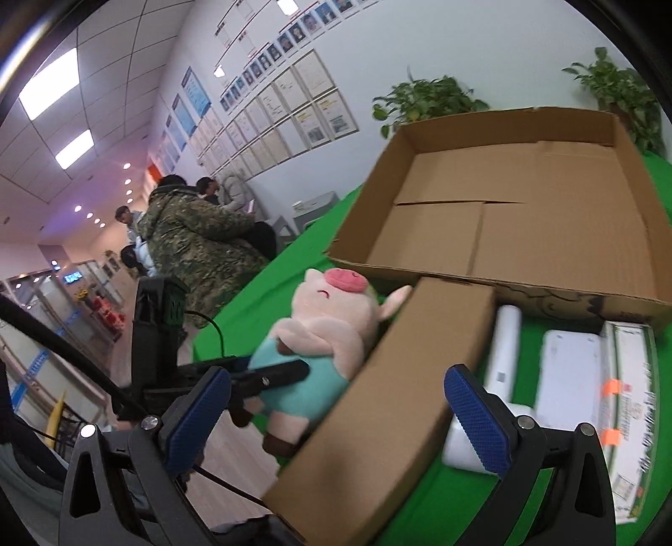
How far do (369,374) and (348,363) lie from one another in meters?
0.022

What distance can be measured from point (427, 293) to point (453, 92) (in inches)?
40.91

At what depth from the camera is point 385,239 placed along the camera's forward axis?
1.368 feet

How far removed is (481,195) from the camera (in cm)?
32.5

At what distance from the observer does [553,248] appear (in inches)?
8.49

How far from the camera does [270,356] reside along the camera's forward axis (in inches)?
9.22

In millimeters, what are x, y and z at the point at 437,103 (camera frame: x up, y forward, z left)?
(749, 763, -407)

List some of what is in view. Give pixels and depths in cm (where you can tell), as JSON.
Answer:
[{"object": "white handled appliance", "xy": [500, 357]}, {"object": "box", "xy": [636, 189]}, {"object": "pig", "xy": [323, 327], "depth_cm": 24.0}, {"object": "green-and-white carton", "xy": [630, 399]}]

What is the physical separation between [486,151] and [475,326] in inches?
14.27

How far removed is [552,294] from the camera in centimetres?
18.2

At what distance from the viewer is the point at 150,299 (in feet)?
0.609

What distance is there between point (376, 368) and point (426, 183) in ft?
1.156

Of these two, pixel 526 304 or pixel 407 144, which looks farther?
pixel 407 144

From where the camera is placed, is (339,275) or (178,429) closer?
(178,429)

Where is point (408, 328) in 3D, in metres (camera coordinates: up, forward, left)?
(-0.035, 0.246, -0.073)

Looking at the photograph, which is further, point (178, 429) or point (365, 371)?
point (365, 371)

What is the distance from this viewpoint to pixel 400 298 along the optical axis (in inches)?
11.22

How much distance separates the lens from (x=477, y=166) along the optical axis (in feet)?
1.177
